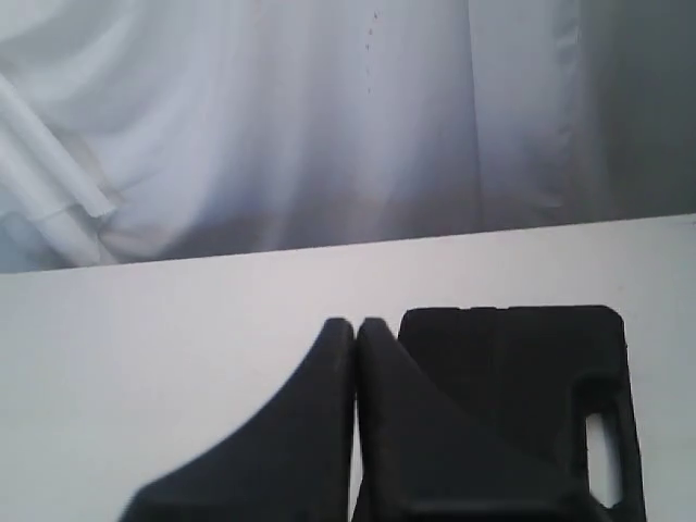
Is pixel [538, 99] farther from the camera than pixel [334, 228]? Yes or no?

No

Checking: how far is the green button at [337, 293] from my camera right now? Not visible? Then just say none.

none

Give the depth of the case at [522, 371] relative to the camera. Not visible? Then just say none.

About 48.4 centimeters

